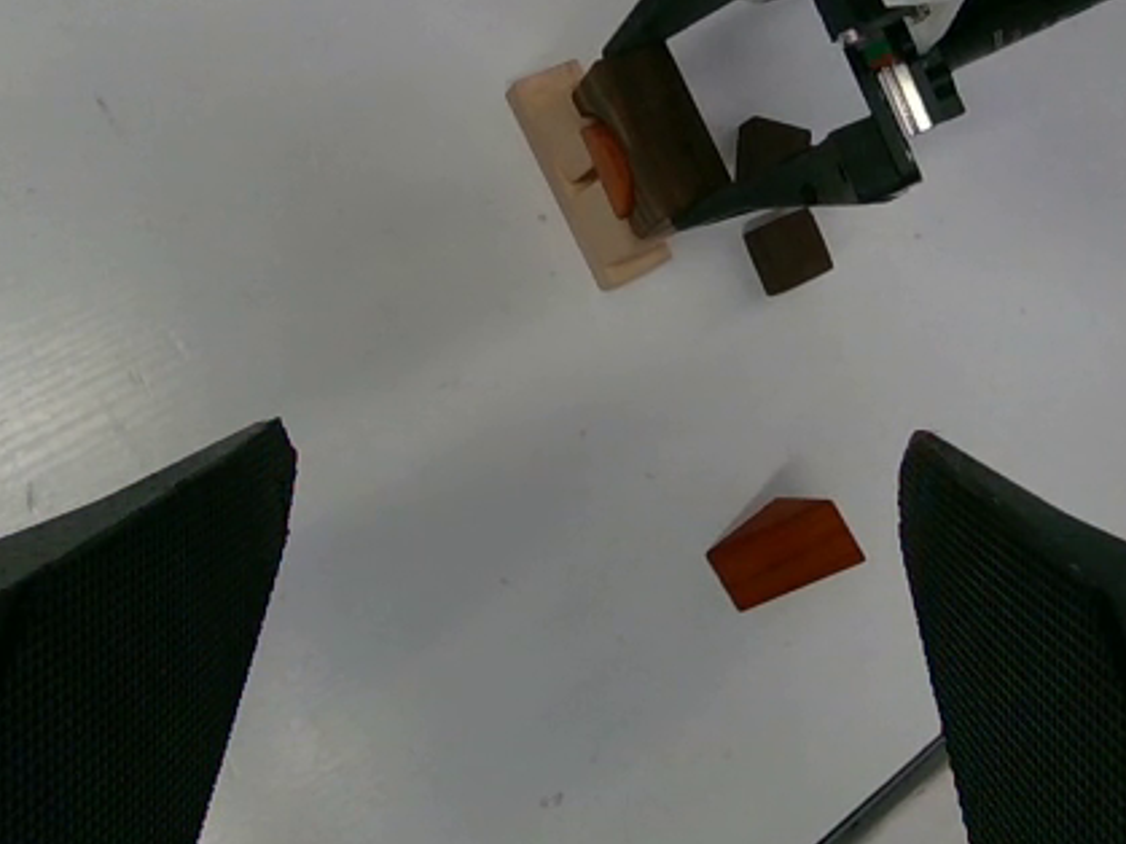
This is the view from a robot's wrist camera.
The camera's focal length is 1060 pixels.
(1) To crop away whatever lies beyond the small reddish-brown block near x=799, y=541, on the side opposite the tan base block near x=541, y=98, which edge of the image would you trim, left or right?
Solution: right
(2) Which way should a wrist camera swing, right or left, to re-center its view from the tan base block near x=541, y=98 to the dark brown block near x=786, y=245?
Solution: right
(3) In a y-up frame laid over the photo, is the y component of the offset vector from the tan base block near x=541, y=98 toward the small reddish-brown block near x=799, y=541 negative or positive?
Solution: negative
